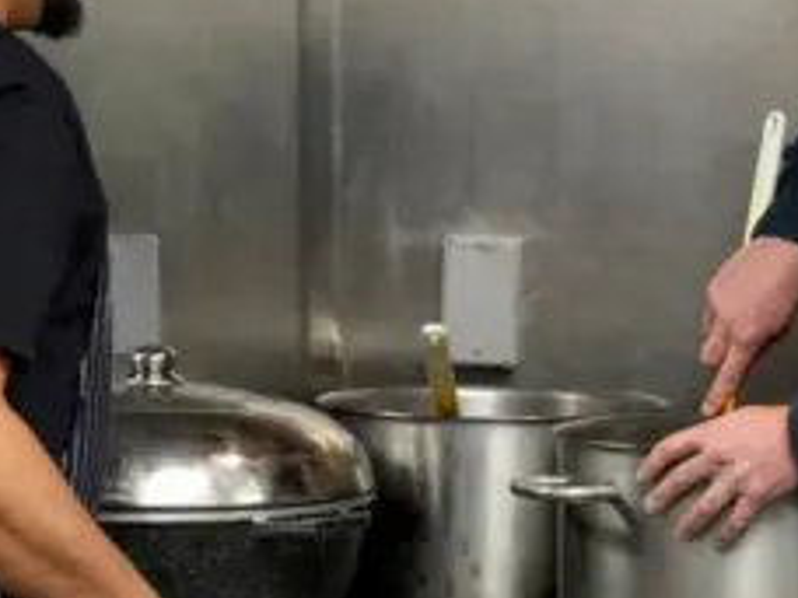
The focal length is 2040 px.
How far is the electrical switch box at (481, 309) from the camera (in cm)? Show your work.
Endpoints: (481, 232), (478, 367)
Actual span ≈ 15.1 cm
Span in the image = √((481 - 478)² + (367 - 232)²) = 135 px
Distance from the camera = focal length · actual span / span in the image = 2040 · 15.1 / 135 = 228.2 cm
